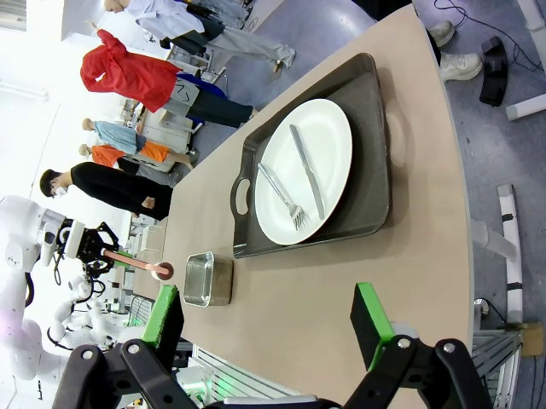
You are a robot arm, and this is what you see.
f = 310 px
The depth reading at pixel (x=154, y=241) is 2.141 metres.
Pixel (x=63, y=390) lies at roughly 0.066 metres from the camera.
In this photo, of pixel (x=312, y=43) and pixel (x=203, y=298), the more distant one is pixel (x=312, y=43).
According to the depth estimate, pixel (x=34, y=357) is 0.538 metres from the camera.
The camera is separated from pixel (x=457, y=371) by 0.077 metres.
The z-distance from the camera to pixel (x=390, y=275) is 0.351 metres.
